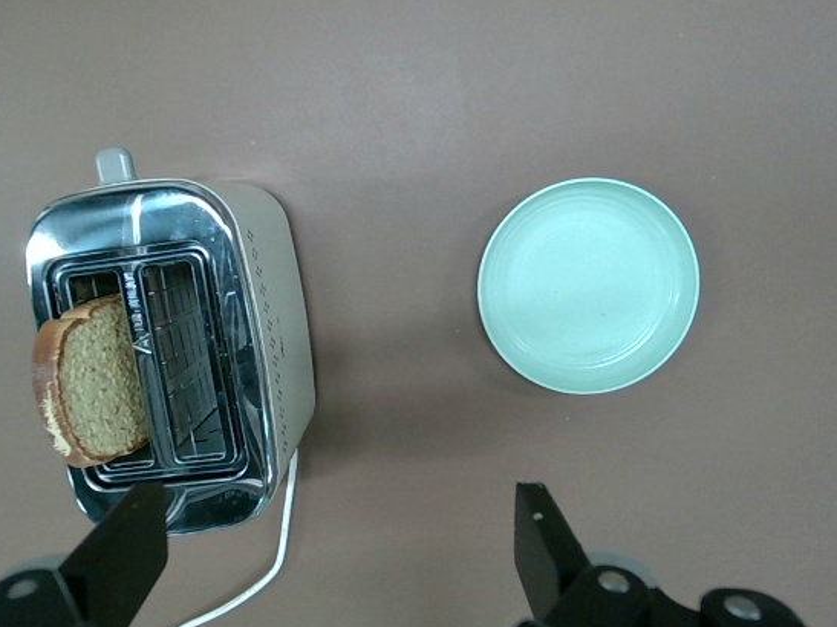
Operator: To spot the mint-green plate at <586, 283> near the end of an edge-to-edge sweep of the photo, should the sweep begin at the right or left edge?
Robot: left
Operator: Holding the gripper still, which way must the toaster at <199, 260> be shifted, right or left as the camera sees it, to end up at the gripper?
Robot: right
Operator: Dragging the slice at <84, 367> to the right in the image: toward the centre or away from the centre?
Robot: toward the centre
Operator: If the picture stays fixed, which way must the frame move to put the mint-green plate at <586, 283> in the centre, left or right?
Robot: right
